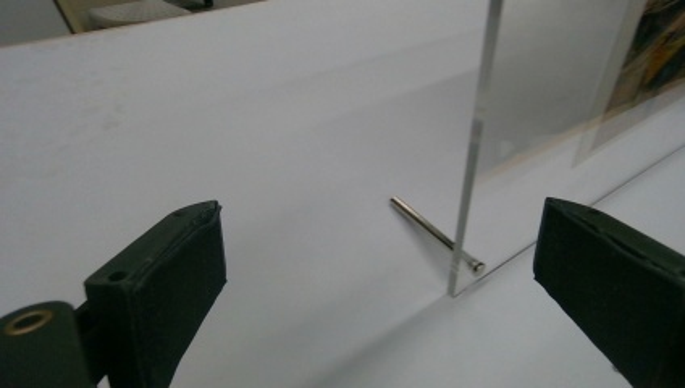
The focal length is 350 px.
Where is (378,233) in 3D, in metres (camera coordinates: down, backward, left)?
(0.023, -0.208, -0.021)

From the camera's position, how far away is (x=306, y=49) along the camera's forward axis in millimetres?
363

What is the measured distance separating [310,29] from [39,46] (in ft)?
0.91

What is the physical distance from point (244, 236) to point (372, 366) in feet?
0.33

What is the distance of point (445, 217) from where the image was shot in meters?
0.22

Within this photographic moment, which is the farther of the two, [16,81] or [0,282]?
[16,81]

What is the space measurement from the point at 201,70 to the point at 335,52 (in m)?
0.13

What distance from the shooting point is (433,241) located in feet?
0.67

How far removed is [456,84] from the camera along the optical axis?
32.4 centimetres

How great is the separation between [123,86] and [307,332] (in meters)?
0.28

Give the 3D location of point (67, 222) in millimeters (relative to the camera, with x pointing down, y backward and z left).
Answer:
(17, -207, 164)

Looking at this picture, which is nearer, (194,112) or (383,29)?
(194,112)

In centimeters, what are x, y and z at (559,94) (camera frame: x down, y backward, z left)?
(-4.0, -13.9, -8.6)

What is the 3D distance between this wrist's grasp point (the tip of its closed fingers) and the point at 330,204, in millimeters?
110

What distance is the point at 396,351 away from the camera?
0.529 feet

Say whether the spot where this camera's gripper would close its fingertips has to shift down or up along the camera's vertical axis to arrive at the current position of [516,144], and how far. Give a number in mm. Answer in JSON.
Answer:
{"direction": "up", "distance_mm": 27}

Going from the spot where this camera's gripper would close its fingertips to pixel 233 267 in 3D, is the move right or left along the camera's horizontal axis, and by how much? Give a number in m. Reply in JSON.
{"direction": "left", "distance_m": 0.069}

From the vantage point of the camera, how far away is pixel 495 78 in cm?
11.2

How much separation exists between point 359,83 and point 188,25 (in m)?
0.22

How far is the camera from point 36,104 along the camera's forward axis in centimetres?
28.5

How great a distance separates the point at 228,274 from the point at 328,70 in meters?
0.22

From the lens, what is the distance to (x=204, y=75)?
1.060 ft

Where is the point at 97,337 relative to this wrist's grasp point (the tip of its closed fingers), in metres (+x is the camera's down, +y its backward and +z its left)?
(0.016, 0.056, 0.050)

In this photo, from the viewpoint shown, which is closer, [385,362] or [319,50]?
[385,362]

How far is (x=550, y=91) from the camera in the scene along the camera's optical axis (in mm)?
134

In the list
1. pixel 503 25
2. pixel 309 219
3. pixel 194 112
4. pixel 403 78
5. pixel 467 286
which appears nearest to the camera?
pixel 503 25

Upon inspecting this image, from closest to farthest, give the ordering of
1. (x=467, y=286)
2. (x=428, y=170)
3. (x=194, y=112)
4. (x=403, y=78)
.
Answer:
(x=467, y=286) < (x=428, y=170) < (x=194, y=112) < (x=403, y=78)
